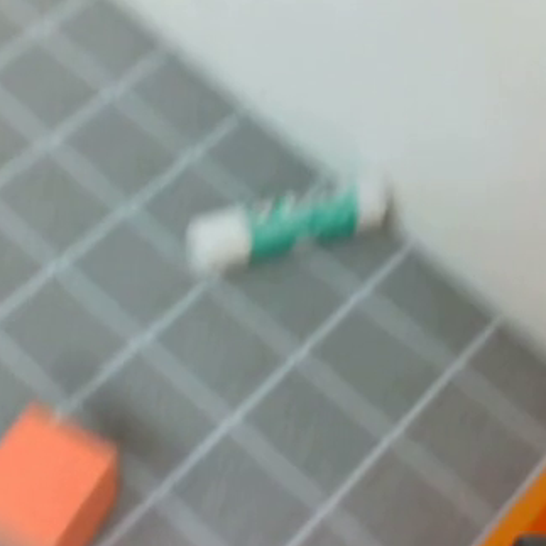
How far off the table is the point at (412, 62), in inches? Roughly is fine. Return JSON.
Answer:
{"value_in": 3}
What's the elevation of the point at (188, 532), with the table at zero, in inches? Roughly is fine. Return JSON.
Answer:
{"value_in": 0}
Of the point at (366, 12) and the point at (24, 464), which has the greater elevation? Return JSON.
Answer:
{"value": "point at (366, 12)"}
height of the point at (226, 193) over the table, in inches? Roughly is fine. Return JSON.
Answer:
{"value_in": 0}
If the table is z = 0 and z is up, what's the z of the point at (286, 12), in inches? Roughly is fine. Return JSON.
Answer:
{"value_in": 3}
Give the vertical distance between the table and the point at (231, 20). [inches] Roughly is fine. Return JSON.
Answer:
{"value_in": 2}
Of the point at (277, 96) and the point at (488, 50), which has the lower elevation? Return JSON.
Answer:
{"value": "point at (277, 96)"}
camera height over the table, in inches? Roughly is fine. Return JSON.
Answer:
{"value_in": 14}
